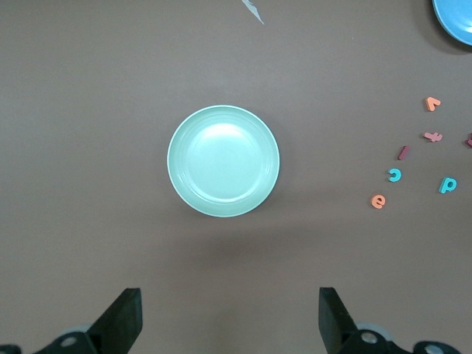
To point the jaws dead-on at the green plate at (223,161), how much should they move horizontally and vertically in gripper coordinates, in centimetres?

3.8 left, 6.2 up

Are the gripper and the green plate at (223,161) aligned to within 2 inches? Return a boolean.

false

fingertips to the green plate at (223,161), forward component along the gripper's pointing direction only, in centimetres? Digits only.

39.1

